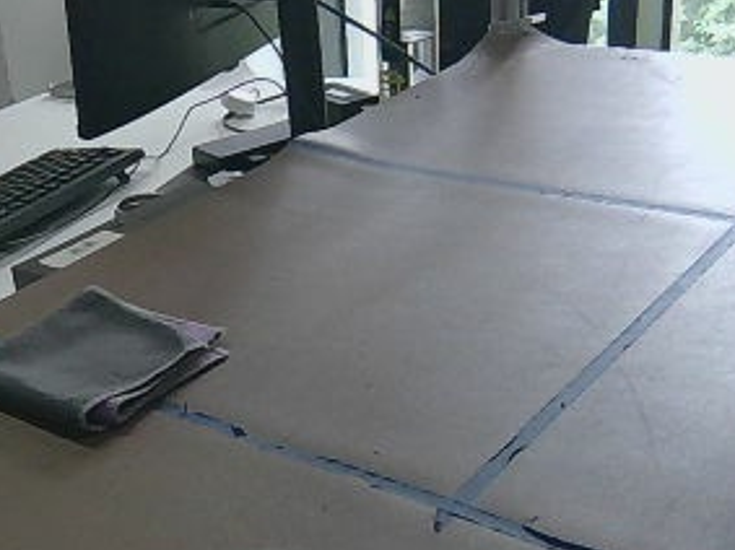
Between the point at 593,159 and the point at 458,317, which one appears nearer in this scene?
the point at 458,317

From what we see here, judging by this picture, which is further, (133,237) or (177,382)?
(133,237)

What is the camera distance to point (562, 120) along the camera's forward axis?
1.13 metres

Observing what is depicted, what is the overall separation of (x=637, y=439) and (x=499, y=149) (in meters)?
0.47

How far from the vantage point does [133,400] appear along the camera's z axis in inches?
26.81

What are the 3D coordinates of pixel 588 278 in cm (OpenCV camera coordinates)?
(14.3, 0.4, 82.5)

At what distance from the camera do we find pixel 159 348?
2.392 feet

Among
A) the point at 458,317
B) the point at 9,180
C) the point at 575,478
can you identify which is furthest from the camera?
the point at 9,180

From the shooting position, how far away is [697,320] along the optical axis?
764 mm

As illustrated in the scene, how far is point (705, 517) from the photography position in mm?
583

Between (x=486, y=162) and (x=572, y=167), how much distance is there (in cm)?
7.0

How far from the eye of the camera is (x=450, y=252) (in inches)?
34.55

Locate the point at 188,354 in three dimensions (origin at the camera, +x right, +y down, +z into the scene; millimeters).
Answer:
(-108, 48, 726)

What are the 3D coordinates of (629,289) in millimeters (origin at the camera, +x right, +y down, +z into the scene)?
(165, 10, 806)

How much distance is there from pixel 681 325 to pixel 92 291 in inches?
14.67

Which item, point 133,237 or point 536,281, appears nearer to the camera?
point 536,281

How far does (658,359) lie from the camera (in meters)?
0.72

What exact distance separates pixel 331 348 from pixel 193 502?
17.3 cm

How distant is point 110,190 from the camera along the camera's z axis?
1.33 metres

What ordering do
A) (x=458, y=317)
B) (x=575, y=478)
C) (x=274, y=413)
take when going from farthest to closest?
(x=458, y=317), (x=274, y=413), (x=575, y=478)

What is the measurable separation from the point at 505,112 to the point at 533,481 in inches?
23.98

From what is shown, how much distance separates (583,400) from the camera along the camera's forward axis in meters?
0.68
